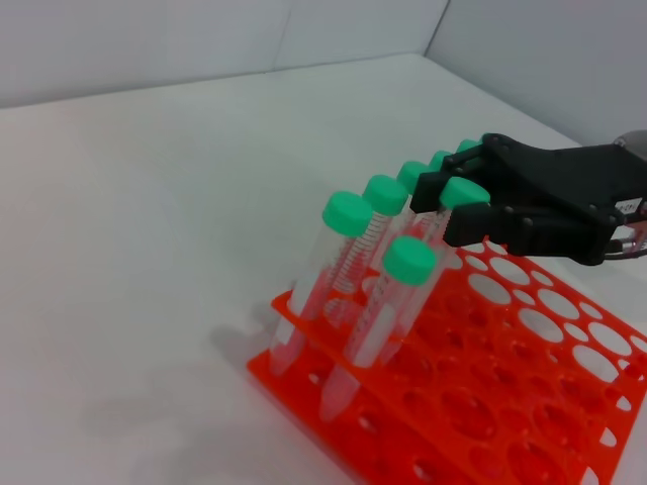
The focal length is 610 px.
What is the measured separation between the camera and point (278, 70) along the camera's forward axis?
69.7 cm

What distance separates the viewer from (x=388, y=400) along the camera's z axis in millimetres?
274

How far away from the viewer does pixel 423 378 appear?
11.61 inches

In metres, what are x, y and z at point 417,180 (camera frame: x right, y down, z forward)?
(0.052, -0.034, 0.319)

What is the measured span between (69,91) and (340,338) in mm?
324

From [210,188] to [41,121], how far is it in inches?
5.10

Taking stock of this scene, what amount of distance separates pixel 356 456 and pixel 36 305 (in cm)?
17.7

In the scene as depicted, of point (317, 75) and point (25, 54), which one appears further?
point (317, 75)

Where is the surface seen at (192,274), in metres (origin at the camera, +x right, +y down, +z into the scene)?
(-0.075, 0.018, 0.375)

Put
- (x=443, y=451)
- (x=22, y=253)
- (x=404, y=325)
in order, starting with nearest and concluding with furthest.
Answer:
(x=443, y=451) → (x=404, y=325) → (x=22, y=253)

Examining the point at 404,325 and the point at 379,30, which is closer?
the point at 404,325

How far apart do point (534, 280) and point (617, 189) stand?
13.2 cm

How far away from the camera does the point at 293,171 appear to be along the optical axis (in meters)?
0.524

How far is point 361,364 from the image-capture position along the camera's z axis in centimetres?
28.5

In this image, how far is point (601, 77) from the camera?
2.795 feet

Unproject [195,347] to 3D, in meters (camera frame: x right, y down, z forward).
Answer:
(-0.065, 0.055, 0.330)

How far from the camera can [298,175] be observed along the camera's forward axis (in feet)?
1.712

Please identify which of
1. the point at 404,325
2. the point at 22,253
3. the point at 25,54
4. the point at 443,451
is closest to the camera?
the point at 443,451

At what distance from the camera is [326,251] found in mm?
279

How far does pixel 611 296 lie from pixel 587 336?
0.174 meters

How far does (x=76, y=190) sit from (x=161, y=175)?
0.215 ft

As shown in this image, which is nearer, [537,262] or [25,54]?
[25,54]

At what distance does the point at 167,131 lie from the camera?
50.2cm
